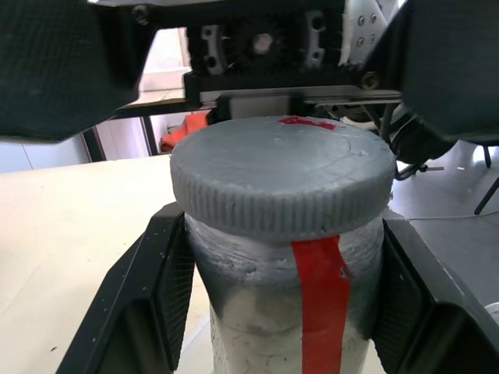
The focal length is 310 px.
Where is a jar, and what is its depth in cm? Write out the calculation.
Location: (281, 328)
Edges: (190, 244), (382, 244)
Size in the image = 382 − 190 = 192 px
Physical size ≈ 4.4 cm
Depth = focal length × physical size / size in the image = 310 × 4.4 / 192 = 7.1 cm
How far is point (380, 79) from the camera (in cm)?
8.4
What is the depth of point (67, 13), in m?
0.070
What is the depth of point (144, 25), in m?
0.089
